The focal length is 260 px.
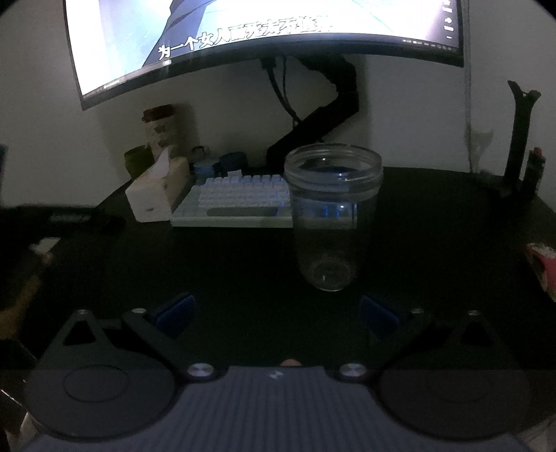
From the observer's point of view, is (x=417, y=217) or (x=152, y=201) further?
(x=152, y=201)

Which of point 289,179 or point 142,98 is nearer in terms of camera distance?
point 289,179

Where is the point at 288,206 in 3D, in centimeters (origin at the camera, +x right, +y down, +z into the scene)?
(1.6, -4.2, 42.2)

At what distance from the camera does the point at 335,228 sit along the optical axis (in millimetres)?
239

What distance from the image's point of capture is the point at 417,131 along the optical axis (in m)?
0.527

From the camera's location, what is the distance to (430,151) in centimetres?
54.7

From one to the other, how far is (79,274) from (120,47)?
0.386 meters

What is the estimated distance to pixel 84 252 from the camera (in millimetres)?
413

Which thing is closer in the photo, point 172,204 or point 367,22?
point 367,22

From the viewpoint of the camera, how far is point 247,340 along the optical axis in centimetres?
25.4

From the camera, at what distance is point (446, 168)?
0.562 metres

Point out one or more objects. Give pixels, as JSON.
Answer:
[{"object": "clear glass jar", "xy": [332, 216]}]

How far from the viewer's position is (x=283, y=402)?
4.5 centimetres

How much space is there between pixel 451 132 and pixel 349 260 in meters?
0.500

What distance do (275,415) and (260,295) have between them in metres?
0.268

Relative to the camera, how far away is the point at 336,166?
0.243 m

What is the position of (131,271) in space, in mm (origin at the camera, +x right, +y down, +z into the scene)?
(-227, 62, 357)

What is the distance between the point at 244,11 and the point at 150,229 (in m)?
0.400
